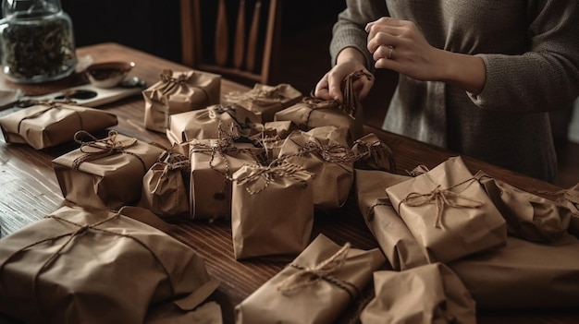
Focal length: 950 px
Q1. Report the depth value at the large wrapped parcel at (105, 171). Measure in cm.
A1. 152

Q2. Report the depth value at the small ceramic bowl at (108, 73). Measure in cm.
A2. 211

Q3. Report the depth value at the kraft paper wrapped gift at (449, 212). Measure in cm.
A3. 135

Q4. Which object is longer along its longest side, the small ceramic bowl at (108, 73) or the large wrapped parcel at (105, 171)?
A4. large wrapped parcel

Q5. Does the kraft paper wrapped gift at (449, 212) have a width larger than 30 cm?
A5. no

